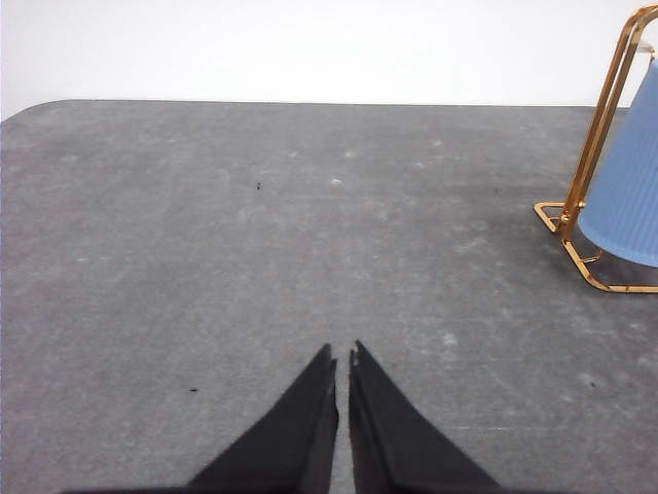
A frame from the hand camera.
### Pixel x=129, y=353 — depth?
0.273 m.

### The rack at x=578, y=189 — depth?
0.365 m.

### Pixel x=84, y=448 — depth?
0.222 m.

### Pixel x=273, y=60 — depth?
0.657 m.

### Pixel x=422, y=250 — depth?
0.371 m.

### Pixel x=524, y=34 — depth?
0.646 m.

